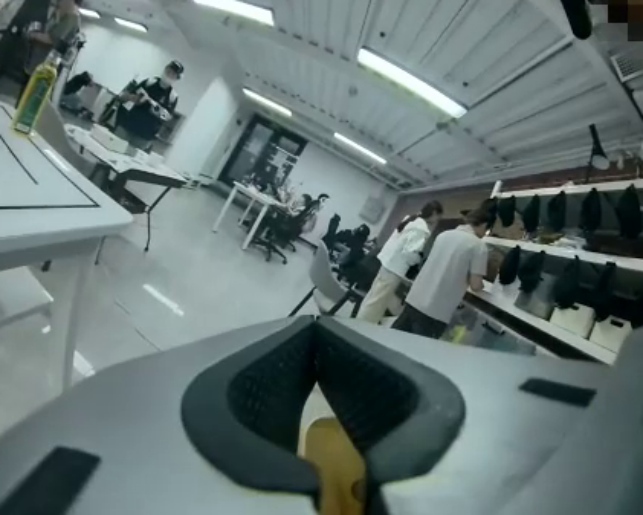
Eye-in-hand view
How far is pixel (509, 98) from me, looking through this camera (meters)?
1.672 m
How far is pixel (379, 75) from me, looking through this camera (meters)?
2.396 m
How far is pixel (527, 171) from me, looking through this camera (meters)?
2.137 m
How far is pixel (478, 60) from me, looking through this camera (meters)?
1.438 m
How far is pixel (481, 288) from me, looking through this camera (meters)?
1.480 m
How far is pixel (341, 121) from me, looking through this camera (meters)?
4.393 m
